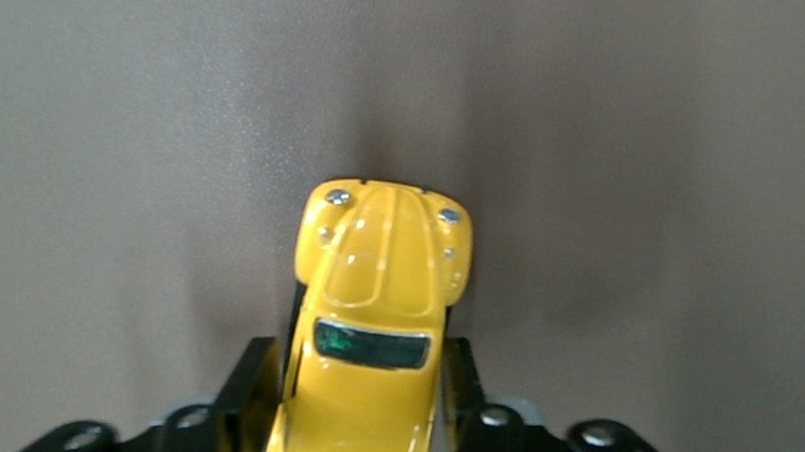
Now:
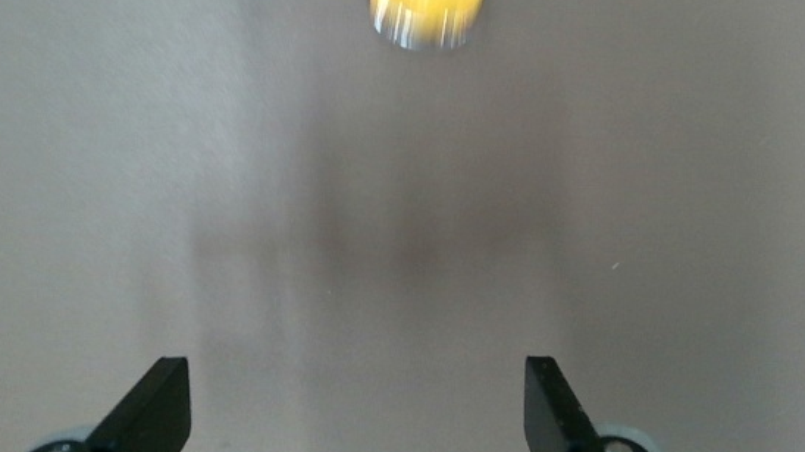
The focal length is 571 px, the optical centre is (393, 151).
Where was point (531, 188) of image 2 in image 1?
out of view
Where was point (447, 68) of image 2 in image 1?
out of view
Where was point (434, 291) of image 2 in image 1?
out of view
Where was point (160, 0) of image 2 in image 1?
out of view
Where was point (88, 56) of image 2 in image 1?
out of view
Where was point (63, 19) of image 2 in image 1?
out of view
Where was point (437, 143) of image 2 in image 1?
out of view
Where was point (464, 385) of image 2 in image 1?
out of view
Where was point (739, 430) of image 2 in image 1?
out of view
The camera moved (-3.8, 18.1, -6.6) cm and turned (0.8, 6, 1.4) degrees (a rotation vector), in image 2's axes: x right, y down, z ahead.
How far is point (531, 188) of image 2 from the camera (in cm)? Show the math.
Same point in image 1: out of view, so can't triangulate
Estimated depth ≈ 25.1 cm
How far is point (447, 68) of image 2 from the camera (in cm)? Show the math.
Same point in image 1: out of view, so can't triangulate
Estimated depth ≈ 24.2 cm
